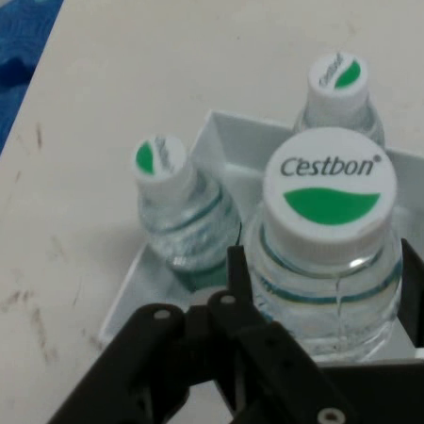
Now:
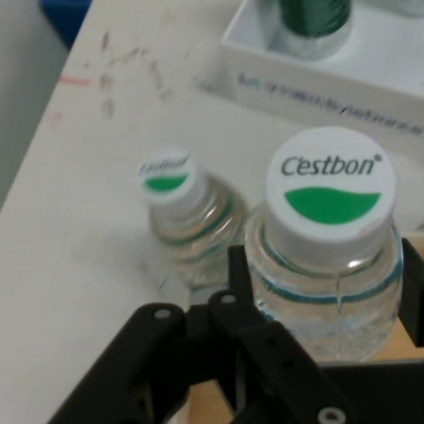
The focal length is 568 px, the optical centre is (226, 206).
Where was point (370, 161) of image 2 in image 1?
moved
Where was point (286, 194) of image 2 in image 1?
moved
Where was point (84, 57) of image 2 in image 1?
out of view
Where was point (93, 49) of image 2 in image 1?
out of view
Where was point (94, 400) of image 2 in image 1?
on the gripper
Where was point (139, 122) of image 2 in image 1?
[18, 394]
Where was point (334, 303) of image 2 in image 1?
moved
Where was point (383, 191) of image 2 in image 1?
moved
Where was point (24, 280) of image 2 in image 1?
out of view
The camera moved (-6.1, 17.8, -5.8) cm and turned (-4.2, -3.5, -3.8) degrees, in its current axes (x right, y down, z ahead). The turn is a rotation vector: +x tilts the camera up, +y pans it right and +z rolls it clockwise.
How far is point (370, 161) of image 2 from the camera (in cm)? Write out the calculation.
Match in image 1: it moved, so can't triangulate
Estimated depth ~ 14.9 cm
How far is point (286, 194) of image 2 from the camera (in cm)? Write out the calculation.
Match in image 1: it moved, so can't triangulate
Estimated depth ~ 14.7 cm
